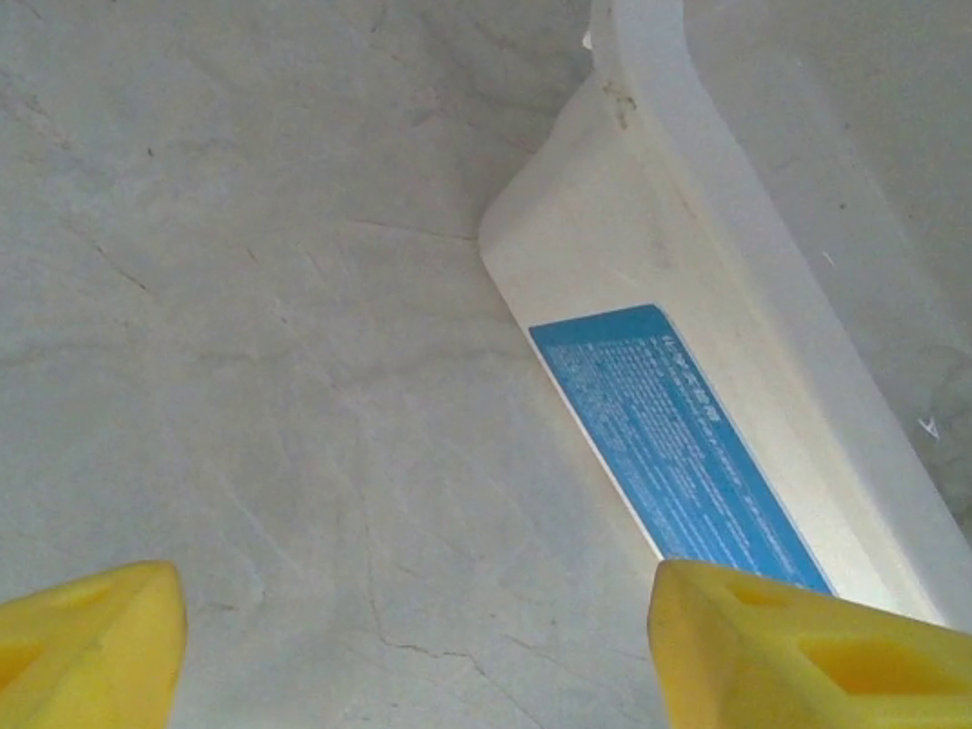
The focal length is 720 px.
The distance from the camera to the blue label @ x=678, y=459 is 0.208 m.
The forward offset of the white plastic tub @ x=771, y=162 from the gripper's fingertips along the gripper's pointing direction is 0.249 m.
From the hand's current position, the white plastic tub @ x=771, y=162 is to the right.
To grasp the blue label @ x=678, y=459, the jaws have to slide right.
